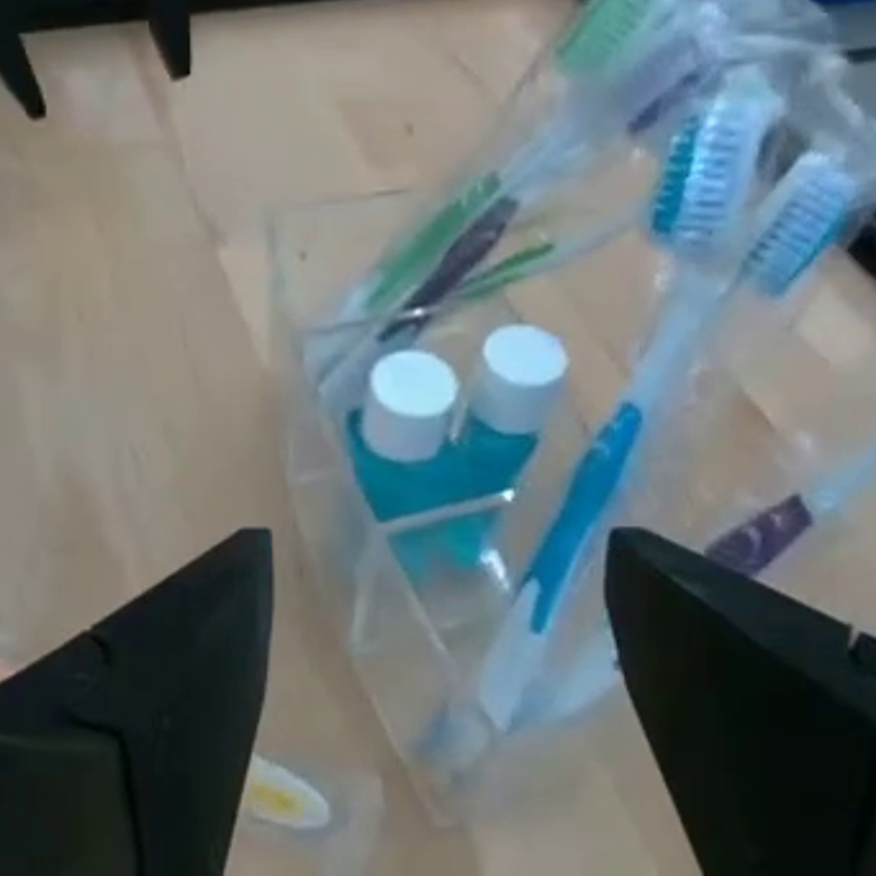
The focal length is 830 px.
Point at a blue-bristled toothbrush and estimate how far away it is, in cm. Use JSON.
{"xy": [700, 204], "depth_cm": 16.7}
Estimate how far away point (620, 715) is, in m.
0.263
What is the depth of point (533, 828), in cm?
24.0
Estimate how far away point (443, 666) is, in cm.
26.7
